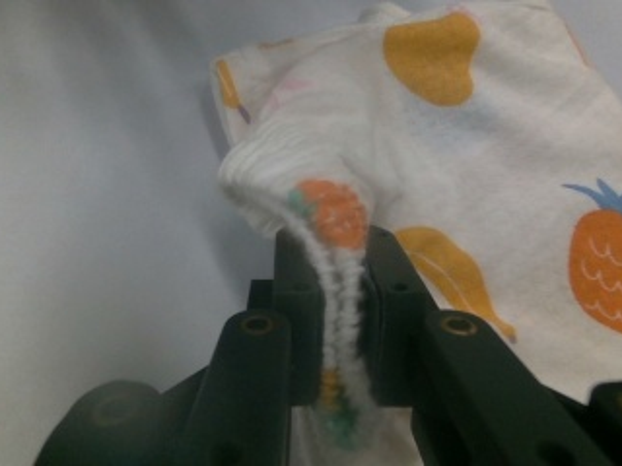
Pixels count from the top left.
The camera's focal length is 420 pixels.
Operator: distance from camera to the spot at pixel [78, 138] in meters? Digits only.
Robot: 0.128
Operator: Camera distance of the spot at pixel [76, 123] in meters? Digits only.
Robot: 0.130
Operator: Tell me: the spot at pixel [253, 348] or the spot at pixel [107, 45], which is nearer the camera?
Robot: spot at pixel [253, 348]
Operator: Let me know the depth of the spot at pixel [430, 181]. Answer in meters. Digits only.
Robot: 0.102
Operator: I need the actual distance from the spot at pixel [430, 181] to the spot at pixel [76, 123], not the on-screen one. Answer in meters. Digits only.
Robot: 0.109
Operator: Depth-wise, the spot at pixel [142, 379] or the spot at pixel [67, 92]: which comes first?
Robot: spot at pixel [142, 379]
Operator: How far apart are the spot at pixel [107, 45] and the spot at pixel [78, 138] in real space, point to point in meters? Digits only.
Robot: 0.039
Operator: Q: distance between the spot at pixel [67, 92] and the spot at pixel [253, 348] in meters? Digits only.
Robot: 0.119
